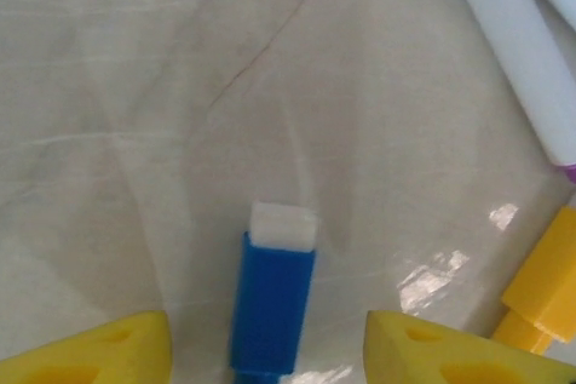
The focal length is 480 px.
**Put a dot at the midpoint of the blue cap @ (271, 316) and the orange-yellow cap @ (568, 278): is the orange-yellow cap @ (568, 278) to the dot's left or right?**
Right.

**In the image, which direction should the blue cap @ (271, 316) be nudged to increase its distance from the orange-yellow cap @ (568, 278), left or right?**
Left.

